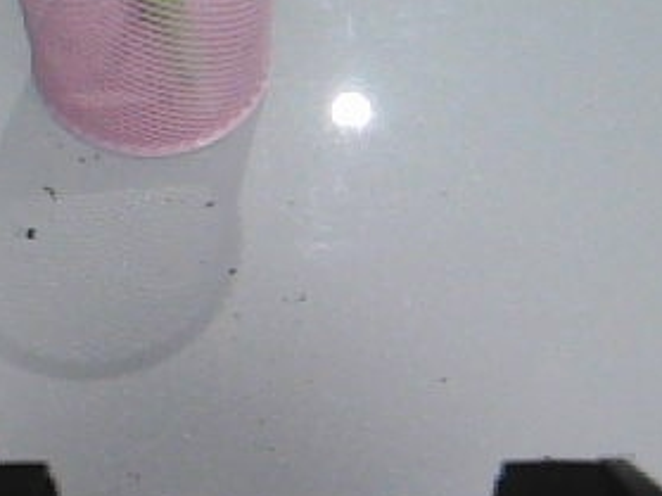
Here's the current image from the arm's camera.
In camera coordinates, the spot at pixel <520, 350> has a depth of 364 mm.
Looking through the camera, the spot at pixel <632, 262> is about 381 mm away.
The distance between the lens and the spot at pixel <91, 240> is 366 mm.
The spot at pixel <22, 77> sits 389 mm from the camera.
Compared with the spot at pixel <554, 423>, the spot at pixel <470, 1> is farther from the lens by 64 mm.
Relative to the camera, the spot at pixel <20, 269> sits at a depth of 360 mm.
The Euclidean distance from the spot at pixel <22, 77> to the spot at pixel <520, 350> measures 187 mm.
